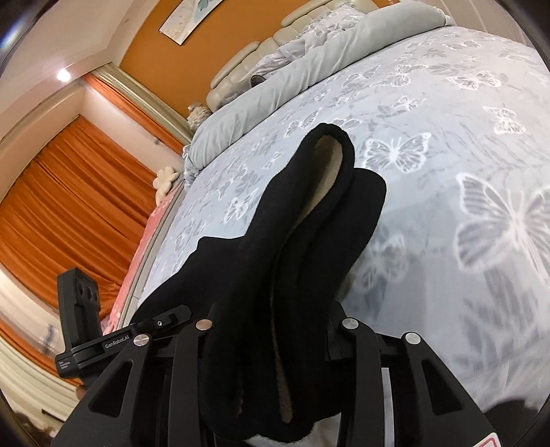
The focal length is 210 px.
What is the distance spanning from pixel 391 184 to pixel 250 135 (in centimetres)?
85.1

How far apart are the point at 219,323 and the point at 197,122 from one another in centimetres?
243.6

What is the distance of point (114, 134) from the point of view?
1901 mm

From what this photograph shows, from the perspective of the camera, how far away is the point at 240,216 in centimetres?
48.4

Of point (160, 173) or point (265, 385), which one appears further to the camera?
point (160, 173)

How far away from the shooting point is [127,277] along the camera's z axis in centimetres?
168.9

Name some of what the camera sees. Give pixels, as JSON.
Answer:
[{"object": "pants", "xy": [292, 240]}]

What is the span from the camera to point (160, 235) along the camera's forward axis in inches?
69.06

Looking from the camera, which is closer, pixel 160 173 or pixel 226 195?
pixel 226 195

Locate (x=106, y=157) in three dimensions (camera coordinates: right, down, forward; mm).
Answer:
(-2111, -920, 1917)

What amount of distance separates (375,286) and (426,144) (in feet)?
0.670

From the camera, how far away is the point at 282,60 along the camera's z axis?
1.063 metres

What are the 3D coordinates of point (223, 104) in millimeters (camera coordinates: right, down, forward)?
(-372, -903, 1284)

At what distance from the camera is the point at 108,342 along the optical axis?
0.129 m

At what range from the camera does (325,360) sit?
68 millimetres

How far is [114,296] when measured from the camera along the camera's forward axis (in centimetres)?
168.7

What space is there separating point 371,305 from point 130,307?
1.812 metres

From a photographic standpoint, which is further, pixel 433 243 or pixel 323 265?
pixel 433 243
